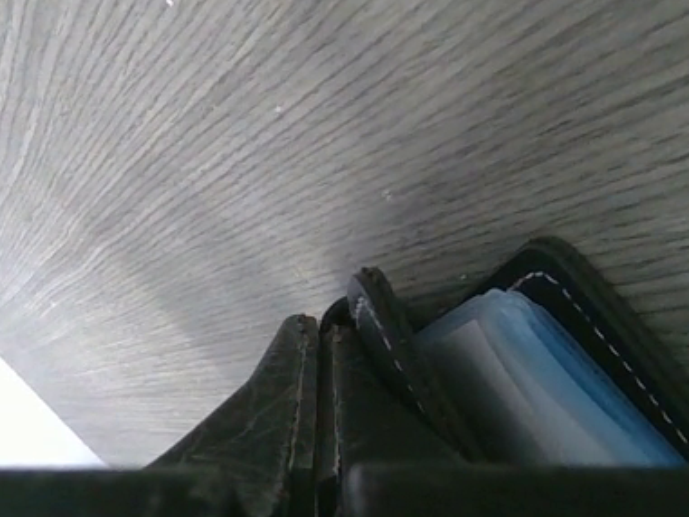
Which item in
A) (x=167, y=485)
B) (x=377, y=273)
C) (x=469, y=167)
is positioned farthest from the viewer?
(x=377, y=273)

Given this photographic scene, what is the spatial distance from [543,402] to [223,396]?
0.586 ft

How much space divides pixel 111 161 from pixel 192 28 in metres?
0.071

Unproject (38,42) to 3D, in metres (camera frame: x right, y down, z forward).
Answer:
(-0.069, -0.048, 0.174)

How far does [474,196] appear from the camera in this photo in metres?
0.116

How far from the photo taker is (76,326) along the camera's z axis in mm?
339

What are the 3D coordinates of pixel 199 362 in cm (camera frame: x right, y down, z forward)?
(-4.8, 3.5, 26.0)

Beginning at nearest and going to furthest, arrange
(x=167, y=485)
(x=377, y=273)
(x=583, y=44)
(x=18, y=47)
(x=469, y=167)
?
(x=167, y=485), (x=583, y=44), (x=469, y=167), (x=377, y=273), (x=18, y=47)

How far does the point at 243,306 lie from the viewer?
0.665 feet

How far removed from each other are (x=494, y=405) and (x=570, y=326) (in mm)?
16

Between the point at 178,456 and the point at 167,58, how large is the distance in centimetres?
8.5

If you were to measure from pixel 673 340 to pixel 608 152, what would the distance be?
32 millimetres

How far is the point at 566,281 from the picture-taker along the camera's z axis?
0.361ft

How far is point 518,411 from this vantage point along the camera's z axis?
0.110 metres

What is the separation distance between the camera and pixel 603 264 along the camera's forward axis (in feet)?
0.357

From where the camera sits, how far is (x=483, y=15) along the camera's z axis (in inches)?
3.67

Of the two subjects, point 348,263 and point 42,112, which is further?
point 42,112

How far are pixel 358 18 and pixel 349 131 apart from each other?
22 mm

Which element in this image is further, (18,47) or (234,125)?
(18,47)

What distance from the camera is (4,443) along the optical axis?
62.8 cm

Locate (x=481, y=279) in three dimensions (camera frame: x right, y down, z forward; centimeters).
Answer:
(2.2, 0.3, 12.7)

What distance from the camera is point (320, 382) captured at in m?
0.115

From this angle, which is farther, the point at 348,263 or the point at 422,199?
the point at 348,263
